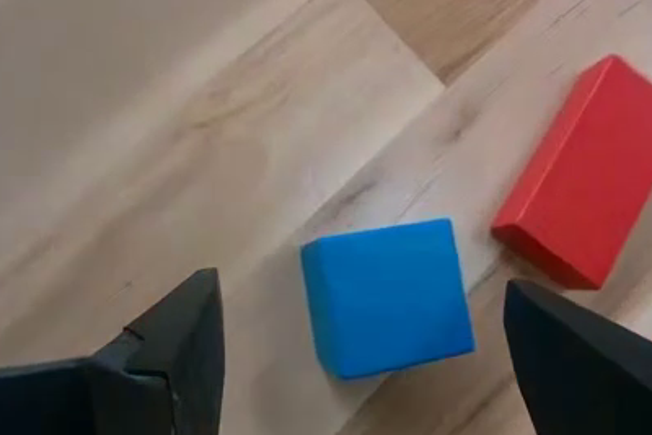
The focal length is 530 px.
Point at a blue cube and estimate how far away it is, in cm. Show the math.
Location: (387, 295)
Edges: (373, 229), (399, 370)
Span in pixels = √((399 − 373)² + (370 − 229)²) = 143 px
Real span ≈ 2.9 cm
Depth = focal length × real span / span in pixels = 530 × 2.9 / 143 = 10.7 cm
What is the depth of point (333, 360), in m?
0.111
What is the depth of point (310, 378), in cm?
13.2
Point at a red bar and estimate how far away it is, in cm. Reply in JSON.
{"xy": [594, 168], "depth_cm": 13.9}
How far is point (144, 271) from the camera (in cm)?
12.6
